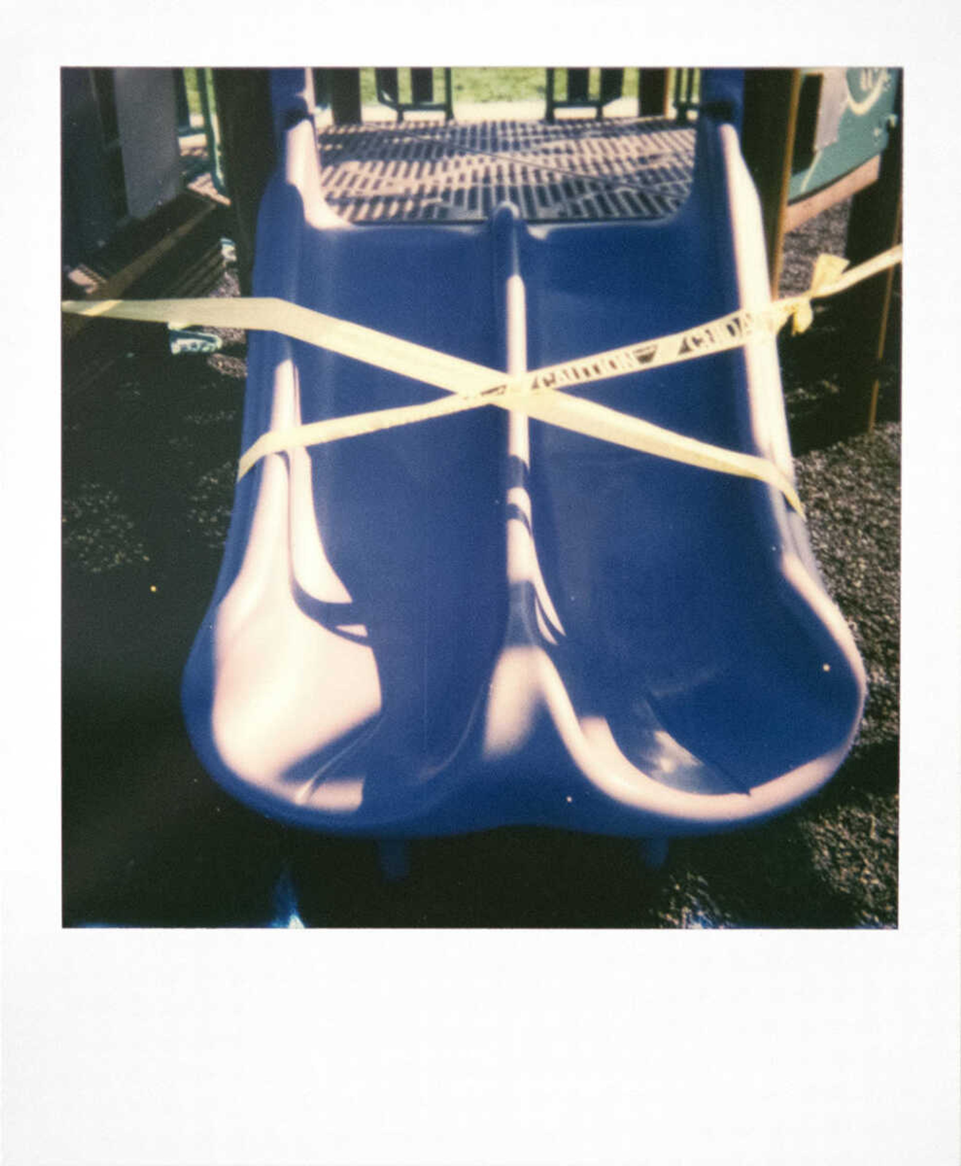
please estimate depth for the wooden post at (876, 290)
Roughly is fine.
It's roughly 309 centimeters from the lens.
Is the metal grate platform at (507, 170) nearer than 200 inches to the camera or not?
Yes
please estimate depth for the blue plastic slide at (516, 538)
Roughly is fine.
I'd say 199 centimeters.
